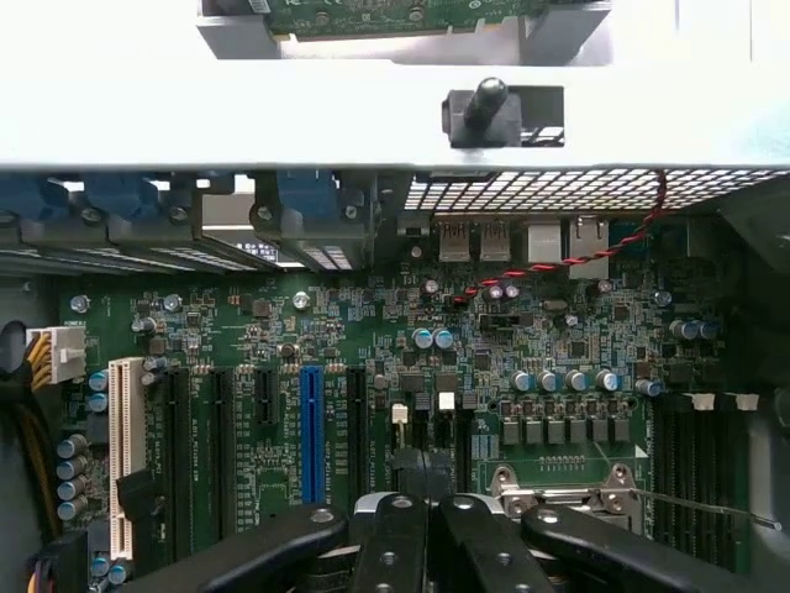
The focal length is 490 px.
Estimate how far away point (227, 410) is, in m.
0.217
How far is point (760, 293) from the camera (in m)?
0.224
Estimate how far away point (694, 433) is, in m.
0.229
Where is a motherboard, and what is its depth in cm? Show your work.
Position in the image: (286, 389)
Edge pixels: (66, 416), (662, 411)
Apparent span = √((662 − 66)² + (416 − 411)²) = 596 px
True span ≈ 27.5 cm
Distance from the camera = focal length × true span / apparent span = 490 × 27.5 / 596 = 22.6 cm
